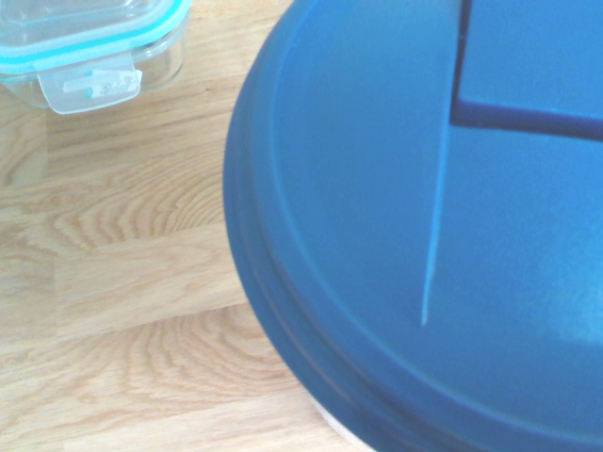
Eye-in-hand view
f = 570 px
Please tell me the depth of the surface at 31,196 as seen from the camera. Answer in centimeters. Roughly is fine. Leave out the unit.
33

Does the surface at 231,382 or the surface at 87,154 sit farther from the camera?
surface at 87,154

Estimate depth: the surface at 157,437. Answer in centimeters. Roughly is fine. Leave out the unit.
28

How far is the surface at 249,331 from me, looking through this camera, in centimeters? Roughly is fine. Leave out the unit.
30

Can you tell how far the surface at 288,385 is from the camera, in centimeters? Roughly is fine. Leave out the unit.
29

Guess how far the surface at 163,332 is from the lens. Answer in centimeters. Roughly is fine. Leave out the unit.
30

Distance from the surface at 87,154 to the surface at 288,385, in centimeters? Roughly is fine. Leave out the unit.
18

